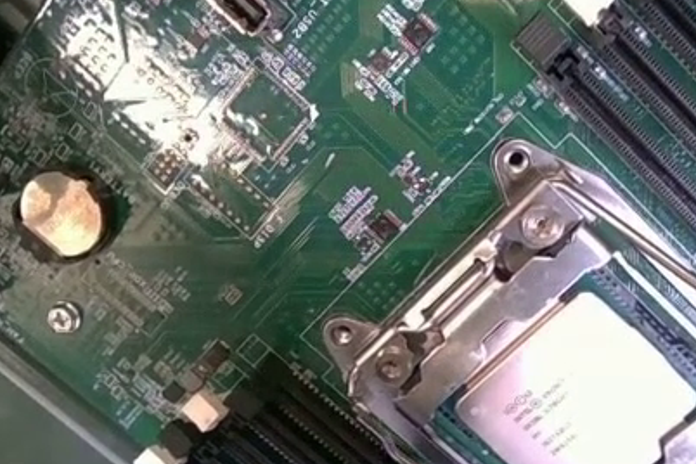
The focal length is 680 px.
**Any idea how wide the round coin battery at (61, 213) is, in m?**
0.020 meters

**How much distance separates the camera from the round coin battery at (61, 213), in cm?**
15.6 centimeters

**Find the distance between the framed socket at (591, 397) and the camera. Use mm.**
153 millimeters

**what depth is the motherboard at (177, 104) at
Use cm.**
14.9 centimeters

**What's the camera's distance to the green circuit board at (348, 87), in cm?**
14.4 centimeters

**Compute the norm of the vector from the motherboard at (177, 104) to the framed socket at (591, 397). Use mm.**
112 millimeters

